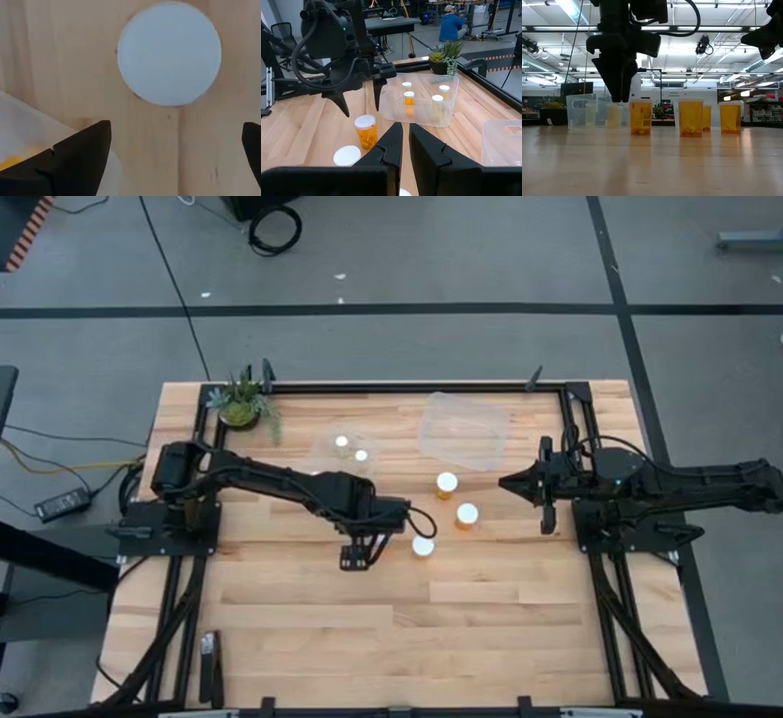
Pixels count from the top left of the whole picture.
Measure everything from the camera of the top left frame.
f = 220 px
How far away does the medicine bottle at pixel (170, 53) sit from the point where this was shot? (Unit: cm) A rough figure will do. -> about 10 centimeters
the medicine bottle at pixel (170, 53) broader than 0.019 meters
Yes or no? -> yes
